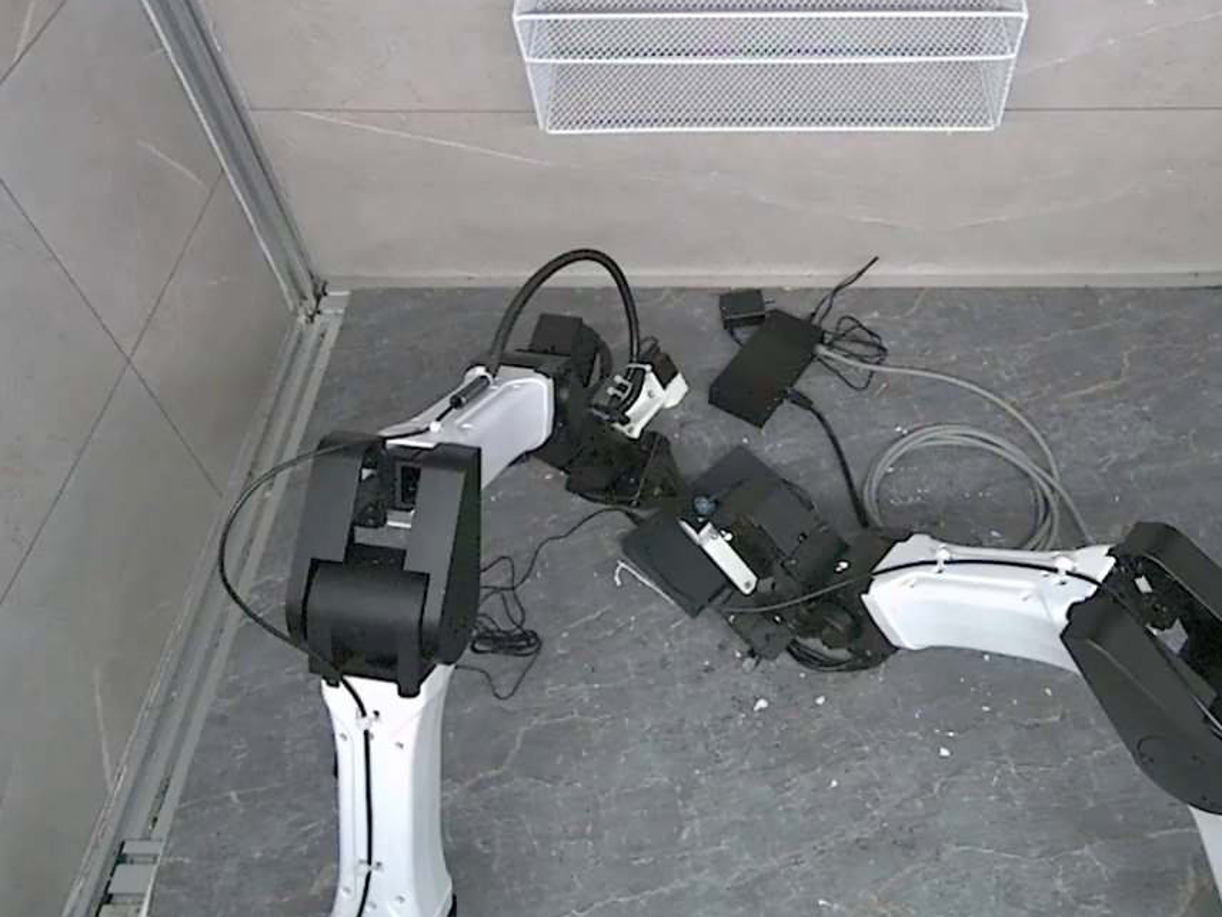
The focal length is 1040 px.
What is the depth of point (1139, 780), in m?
0.867
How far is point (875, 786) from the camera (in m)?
0.865
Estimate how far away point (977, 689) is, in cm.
92.0
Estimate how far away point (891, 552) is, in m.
0.709
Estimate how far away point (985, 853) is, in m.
0.830
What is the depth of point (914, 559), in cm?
68.5
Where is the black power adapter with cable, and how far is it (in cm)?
(741, 309), 121.8 cm
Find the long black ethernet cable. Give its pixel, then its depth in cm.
(791, 392), 111.6 cm
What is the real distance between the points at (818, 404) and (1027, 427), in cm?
21.9
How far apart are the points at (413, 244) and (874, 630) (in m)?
0.786
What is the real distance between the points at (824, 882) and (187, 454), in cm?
73.1
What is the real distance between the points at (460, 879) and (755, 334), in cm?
60.2
